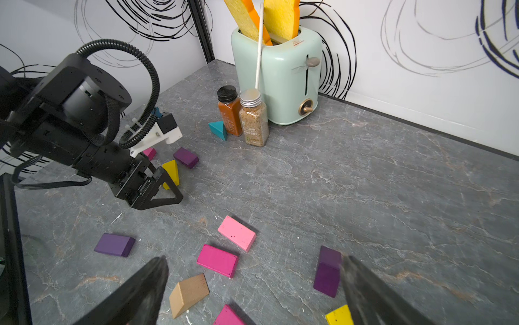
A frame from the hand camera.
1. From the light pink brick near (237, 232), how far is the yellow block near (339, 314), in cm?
roughly 16.9 centimetres
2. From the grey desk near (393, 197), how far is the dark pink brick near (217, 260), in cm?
roughly 31.2 centimetres
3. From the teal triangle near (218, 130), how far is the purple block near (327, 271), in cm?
roughly 34.2 centimetres
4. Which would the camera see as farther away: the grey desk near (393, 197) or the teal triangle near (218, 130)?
I think the teal triangle.
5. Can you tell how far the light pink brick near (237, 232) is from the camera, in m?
0.302 metres or so.
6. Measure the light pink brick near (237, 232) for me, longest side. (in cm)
About 6.3 centimetres.
